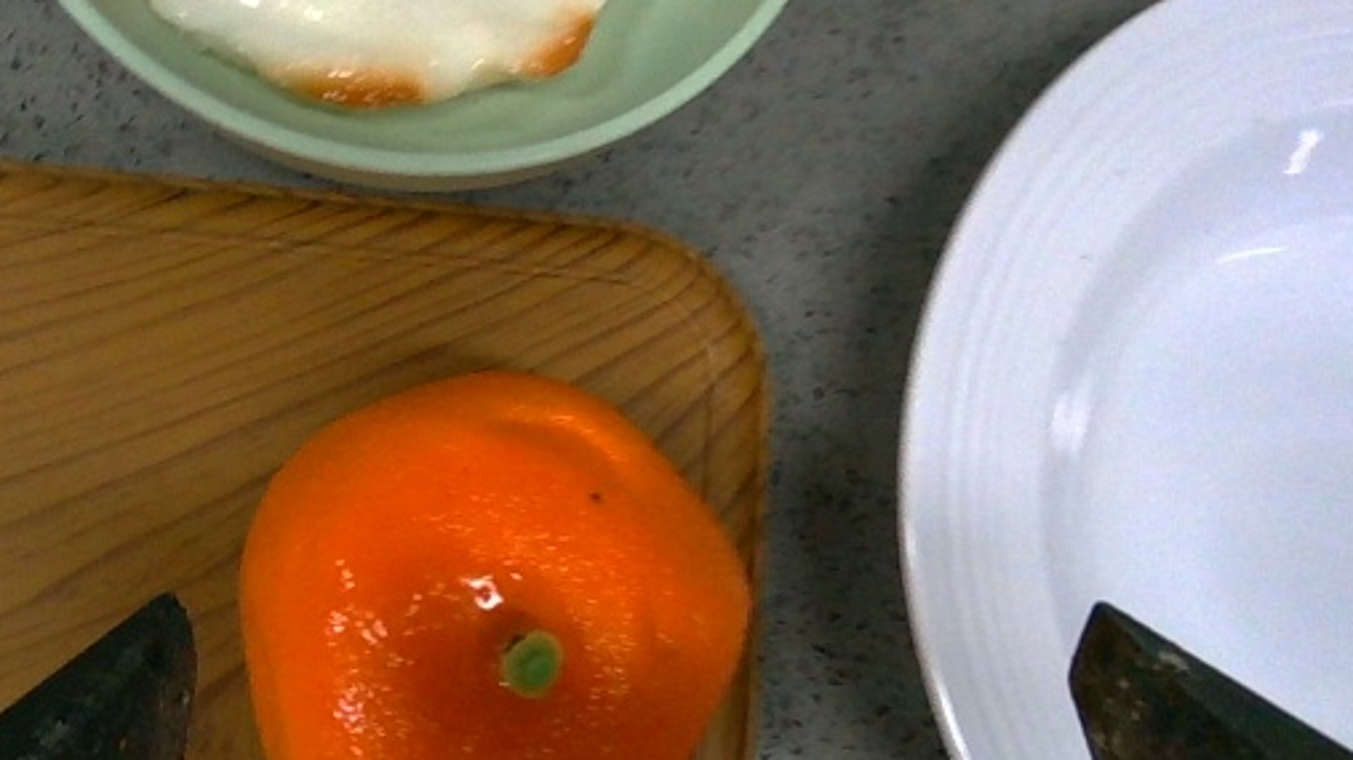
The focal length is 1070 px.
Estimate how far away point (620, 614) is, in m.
0.14
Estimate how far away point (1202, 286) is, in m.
0.22
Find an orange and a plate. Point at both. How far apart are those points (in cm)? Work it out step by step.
Orange: at (497, 620), depth: about 13.3 cm
Plate: at (1167, 377), depth: about 22.2 cm
Offset across the image: about 14.3 cm
Depth offset = 22.2 - 13.3 = 8.9 cm
Straight-line distance = sqrt(offset across the image^2 + depth offset^2) = sqrt(14.3^2 + 8.9^2) = 16.8 cm
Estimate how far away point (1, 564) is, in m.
0.18
